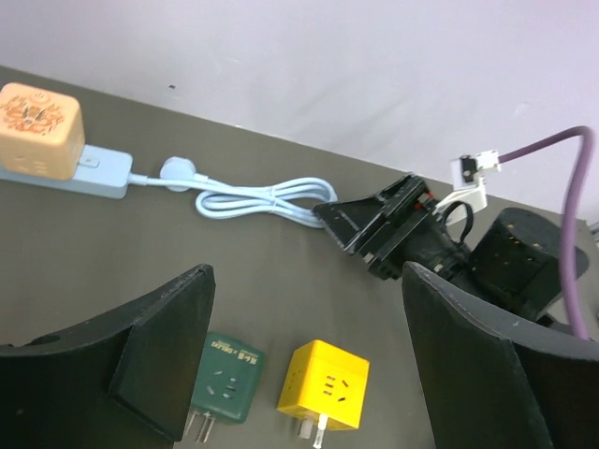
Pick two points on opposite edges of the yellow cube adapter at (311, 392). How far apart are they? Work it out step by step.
True size ≈ 7.4 cm
Opposite edges: (284, 384), (361, 407)
Apparent size = √((361 − 284)² + (407 − 384)²) = 80 px
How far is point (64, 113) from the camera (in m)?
0.309
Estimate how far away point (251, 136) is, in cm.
49.9
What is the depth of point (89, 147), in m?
0.368
